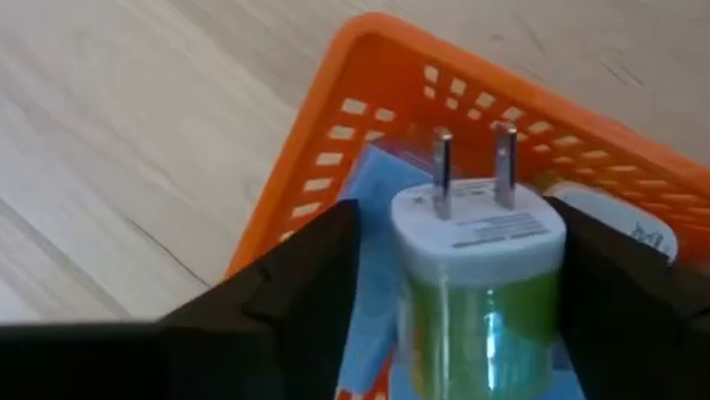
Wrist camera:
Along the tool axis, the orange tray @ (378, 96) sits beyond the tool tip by 1.9 cm.
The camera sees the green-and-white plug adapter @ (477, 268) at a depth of 7.8 cm.
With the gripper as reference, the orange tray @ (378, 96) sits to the left.
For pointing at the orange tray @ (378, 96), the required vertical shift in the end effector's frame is up.
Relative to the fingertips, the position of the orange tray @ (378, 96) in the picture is higher.
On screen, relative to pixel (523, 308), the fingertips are higher.
